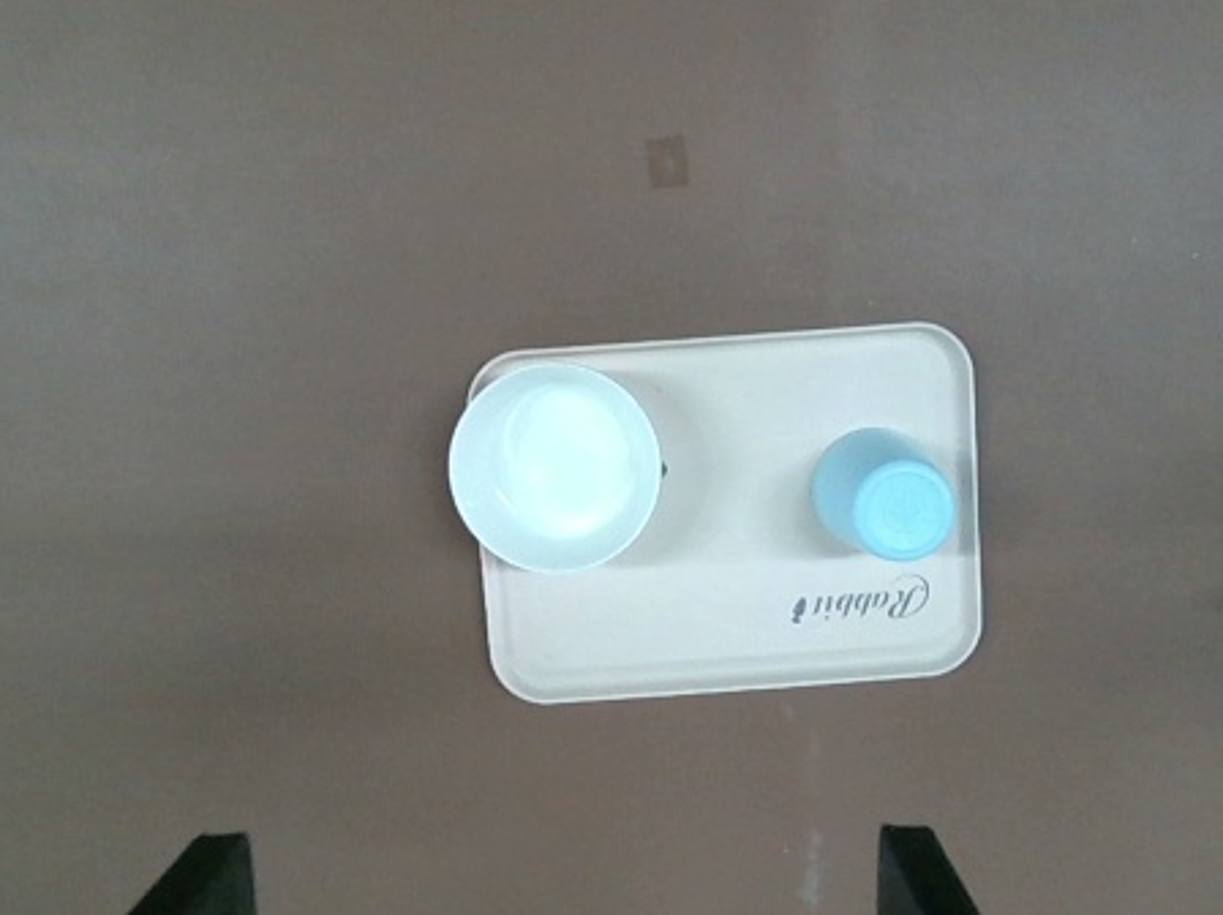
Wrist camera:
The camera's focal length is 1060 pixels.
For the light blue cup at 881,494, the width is six centimetres.
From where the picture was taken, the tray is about sixty-six centimetres away.
